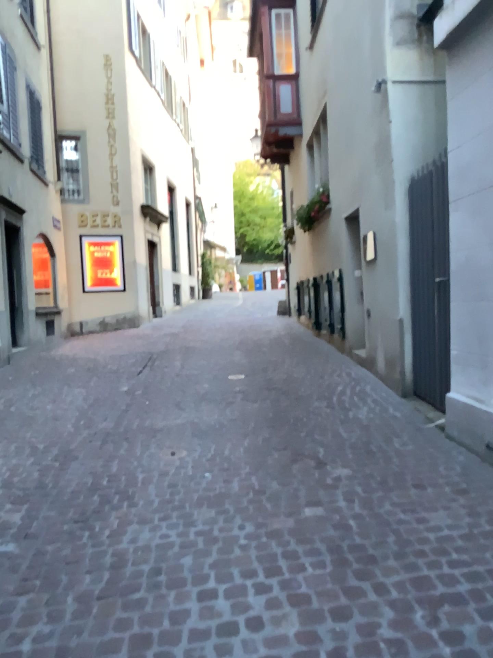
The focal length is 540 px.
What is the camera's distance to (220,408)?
16.4ft

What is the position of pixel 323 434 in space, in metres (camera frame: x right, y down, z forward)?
(0.61, 0.87, 4.23)

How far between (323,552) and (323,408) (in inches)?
99.0

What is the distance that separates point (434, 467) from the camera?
3.40 metres

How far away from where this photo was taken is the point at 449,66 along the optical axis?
3785mm

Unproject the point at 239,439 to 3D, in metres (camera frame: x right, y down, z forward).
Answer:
(-0.05, 0.90, 4.18)

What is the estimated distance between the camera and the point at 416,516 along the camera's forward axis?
2801 millimetres

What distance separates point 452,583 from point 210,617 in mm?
976

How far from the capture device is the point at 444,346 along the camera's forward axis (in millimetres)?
4230

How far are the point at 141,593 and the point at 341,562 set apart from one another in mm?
872

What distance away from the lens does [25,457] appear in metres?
3.98

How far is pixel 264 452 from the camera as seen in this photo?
3.89 meters

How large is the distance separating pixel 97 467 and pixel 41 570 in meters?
1.28

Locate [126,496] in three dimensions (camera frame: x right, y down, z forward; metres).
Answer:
(-0.74, 1.07, 3.35)

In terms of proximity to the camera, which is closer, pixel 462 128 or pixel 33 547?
pixel 33 547

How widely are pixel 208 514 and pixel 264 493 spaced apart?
381 millimetres

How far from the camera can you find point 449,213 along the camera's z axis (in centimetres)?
389

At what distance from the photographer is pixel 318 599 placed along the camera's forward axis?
2.16 m

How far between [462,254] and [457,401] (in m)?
1.02
